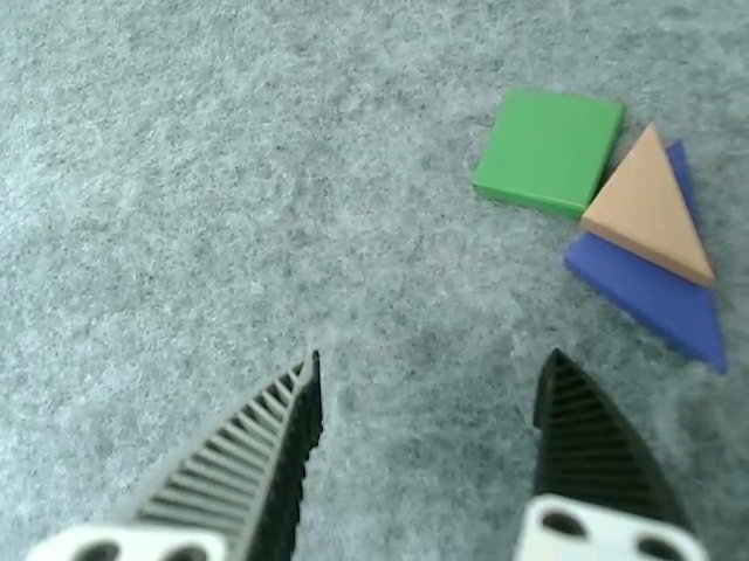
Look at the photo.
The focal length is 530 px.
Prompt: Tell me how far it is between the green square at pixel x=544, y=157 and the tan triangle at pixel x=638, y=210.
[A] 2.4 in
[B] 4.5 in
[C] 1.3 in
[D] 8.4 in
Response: C

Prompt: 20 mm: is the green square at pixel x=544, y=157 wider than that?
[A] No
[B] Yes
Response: B

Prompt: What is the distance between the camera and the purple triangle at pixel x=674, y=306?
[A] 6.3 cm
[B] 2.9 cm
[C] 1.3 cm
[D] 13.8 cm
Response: D

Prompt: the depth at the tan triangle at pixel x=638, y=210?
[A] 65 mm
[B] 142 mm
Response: B

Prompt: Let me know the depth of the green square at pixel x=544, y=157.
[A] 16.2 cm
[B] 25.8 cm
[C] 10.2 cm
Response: A

